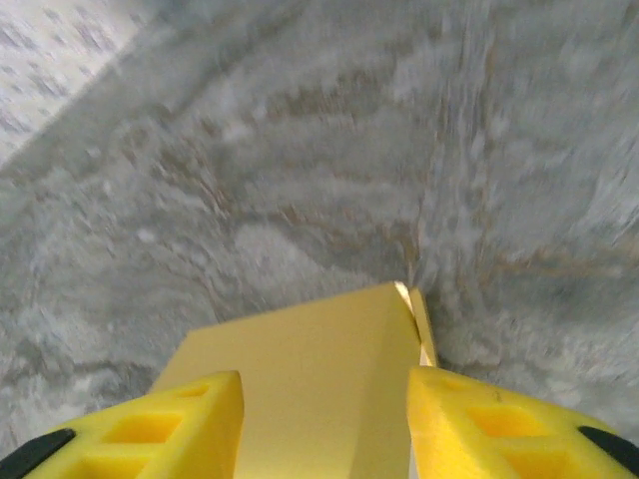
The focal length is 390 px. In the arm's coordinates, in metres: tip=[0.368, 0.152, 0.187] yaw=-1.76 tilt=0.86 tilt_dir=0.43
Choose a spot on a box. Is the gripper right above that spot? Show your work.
Box: pixel (310, 389)
Spot straight below the gripper: (483, 350)
Offset right in the image ≈ -0.065 m
Offset up in the image ≈ -0.015 m
Image right, in the arm's axes = (cos(yaw), sin(yaw)) = (cos(-1.76), sin(-1.76)) = (-0.188, -0.982)
Image up, in the arm's axes = (-sin(yaw), cos(yaw)) = (0.982, -0.188)
Move = offset right × image right + offset up × image up = -0.065 × (-0.188, -0.982) + (-0.015) × (0.982, -0.188) = (-0.003, 0.067) m
Goal = tip + move = (0.368, 0.152) + (-0.003, 0.067) = (0.365, 0.219) m
Distance to move = √((-0.003)² + 0.067²) = 0.067 m
Lined up (within 0.02 m)? 0.067 ≥ 0.02, so no
